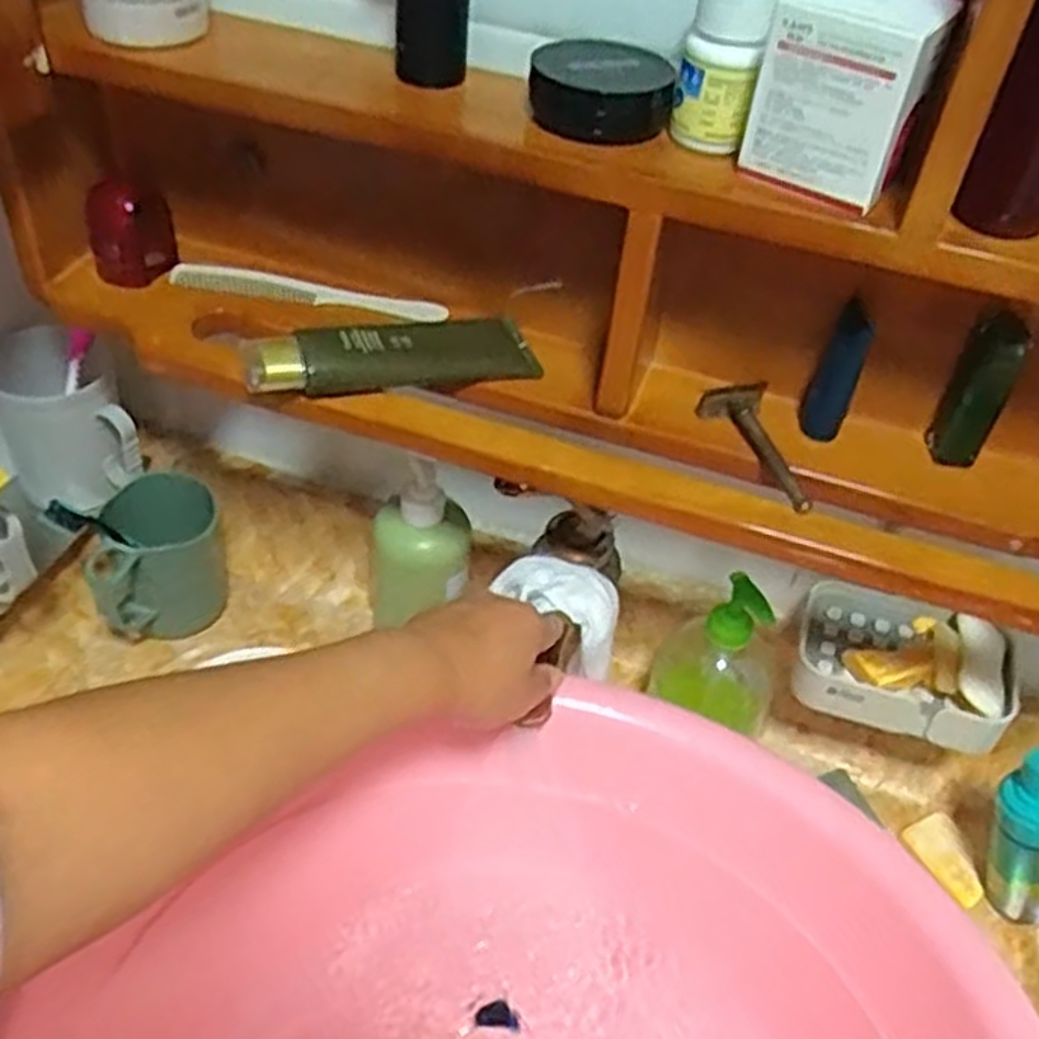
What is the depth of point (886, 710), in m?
0.657
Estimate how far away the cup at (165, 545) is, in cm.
77.9
